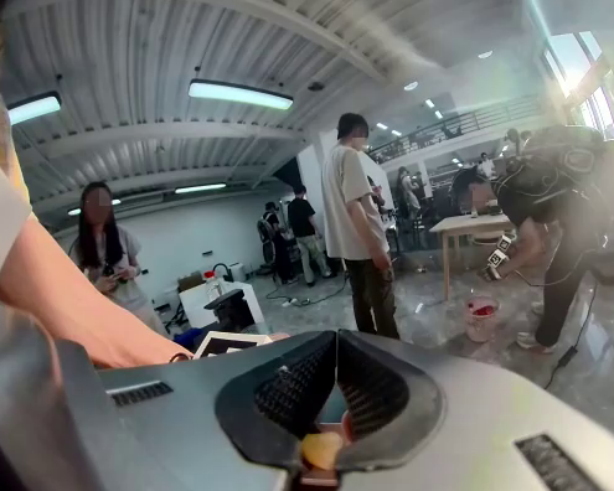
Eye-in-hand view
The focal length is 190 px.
Give me the range from the camera to pixel (421,241). Report lengths in feet. Roughly is fine. Don't use digits. Answer: Nine feet.
Seen from the camera, which is farther off, pixel (216,203) or pixel (371,228)? Answer: Pixel (216,203).
Find the distance between pixel (475,230) and the camera. Report lengths in feet. Roughly is fine. Don't use digits. Answer: Four feet.
Say whether pixel (460,299) sits closer to the lens than pixel (455,112) does. Answer: Yes.
how far away is pixel (236,175) from pixel (371,228)
Report lengths in feet. Roughly is fine. Don't use digits. Answer: Fifteen feet.
